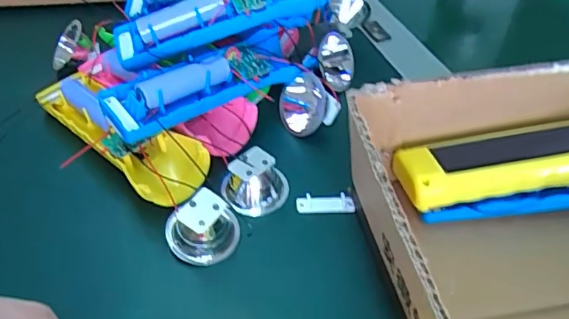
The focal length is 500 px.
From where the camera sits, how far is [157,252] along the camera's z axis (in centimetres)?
32.0

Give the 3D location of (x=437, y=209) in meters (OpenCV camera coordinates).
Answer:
(0.085, 0.028, 0.285)

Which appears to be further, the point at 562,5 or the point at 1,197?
the point at 562,5

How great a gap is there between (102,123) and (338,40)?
7.38 inches

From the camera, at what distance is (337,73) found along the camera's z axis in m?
0.41

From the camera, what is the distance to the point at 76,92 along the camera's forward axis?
0.37m

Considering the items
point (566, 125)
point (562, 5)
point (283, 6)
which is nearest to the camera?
point (566, 125)

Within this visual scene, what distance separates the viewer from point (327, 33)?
0.40 metres

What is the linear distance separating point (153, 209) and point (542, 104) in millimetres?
248

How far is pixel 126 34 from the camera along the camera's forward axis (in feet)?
1.27

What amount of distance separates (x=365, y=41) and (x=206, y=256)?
10.78 inches

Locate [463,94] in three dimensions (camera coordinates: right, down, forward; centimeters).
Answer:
(10.0, -3.6, 29.2)

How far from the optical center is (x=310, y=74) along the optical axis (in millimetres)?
363

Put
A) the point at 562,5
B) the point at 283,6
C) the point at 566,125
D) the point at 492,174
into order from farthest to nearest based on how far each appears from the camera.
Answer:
the point at 562,5 → the point at 283,6 → the point at 566,125 → the point at 492,174

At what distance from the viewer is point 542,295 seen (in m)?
0.27

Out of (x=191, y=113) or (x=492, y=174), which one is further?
(x=191, y=113)

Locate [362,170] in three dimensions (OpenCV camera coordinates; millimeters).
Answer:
(45, 6, 293)

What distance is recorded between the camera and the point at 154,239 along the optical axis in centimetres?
32.3

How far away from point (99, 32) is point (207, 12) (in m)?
0.11

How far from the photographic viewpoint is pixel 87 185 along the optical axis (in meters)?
0.34

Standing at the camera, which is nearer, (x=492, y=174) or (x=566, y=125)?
(x=492, y=174)

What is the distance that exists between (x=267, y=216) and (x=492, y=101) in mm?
150

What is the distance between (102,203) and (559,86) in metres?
0.29
